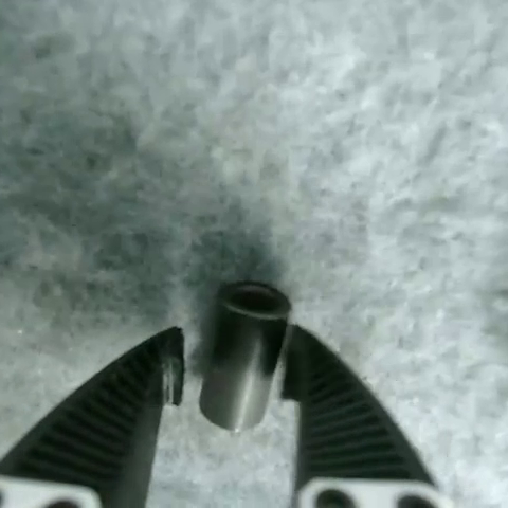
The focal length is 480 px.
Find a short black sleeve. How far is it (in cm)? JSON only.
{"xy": [243, 350], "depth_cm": 10.9}
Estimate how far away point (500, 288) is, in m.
0.121
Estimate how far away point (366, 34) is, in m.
0.106
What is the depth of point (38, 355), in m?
0.135
